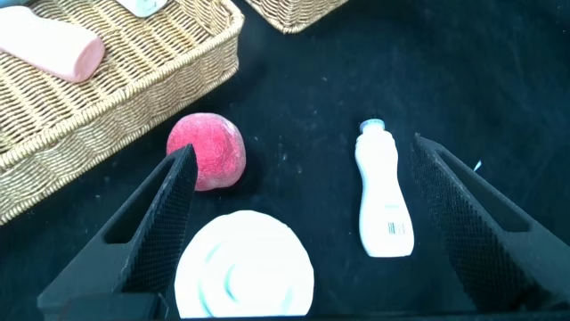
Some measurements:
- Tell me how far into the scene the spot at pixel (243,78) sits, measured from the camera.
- Approx. 13.0 inches.
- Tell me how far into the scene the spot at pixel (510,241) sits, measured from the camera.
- Approx. 2.8 inches.
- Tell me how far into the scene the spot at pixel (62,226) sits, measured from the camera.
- Approx. 9.5 inches.
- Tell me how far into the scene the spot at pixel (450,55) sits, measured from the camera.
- Approx. 15.9 inches.
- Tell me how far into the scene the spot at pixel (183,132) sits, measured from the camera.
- Approx. 8.9 inches.
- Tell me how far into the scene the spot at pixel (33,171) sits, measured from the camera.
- Approx. 8.6 inches.
